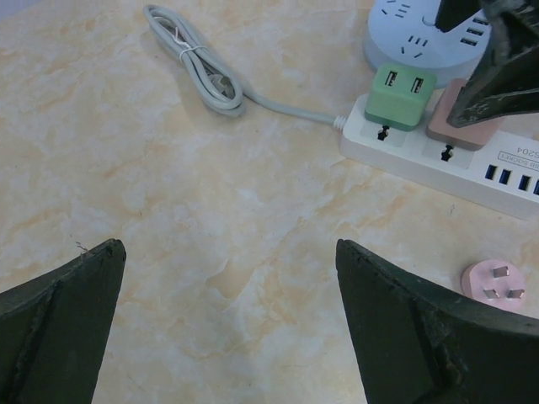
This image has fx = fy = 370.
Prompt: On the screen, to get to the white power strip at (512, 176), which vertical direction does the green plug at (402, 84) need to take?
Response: down

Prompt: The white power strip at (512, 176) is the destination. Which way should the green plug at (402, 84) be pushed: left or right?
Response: right

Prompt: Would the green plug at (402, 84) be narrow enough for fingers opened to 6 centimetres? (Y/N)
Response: Y

